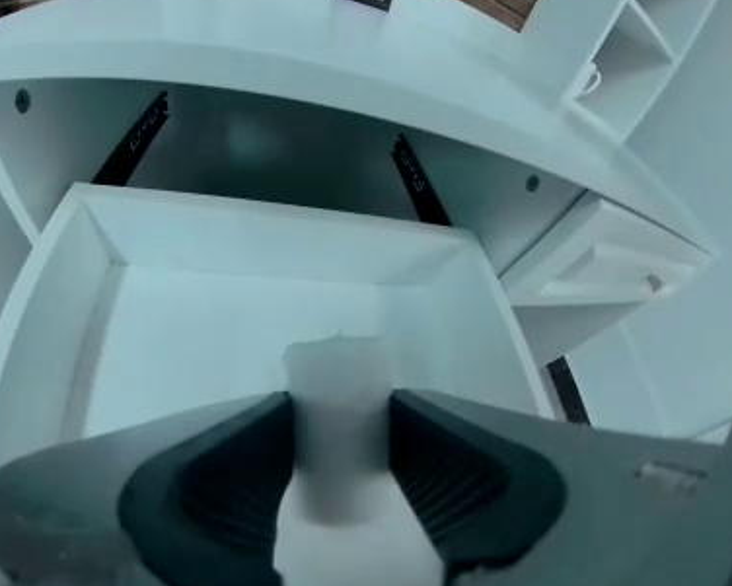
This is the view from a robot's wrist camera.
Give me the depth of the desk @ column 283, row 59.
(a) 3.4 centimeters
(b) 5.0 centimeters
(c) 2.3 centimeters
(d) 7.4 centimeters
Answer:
d
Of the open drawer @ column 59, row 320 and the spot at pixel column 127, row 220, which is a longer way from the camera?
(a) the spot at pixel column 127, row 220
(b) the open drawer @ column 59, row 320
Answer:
a
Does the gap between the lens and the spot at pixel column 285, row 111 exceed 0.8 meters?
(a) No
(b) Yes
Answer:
a
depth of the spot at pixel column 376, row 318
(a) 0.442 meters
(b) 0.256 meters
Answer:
b
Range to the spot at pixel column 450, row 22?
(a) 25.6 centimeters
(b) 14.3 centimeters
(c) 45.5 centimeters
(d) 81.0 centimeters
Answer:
c
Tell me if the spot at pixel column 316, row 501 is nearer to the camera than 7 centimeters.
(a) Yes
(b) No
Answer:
b
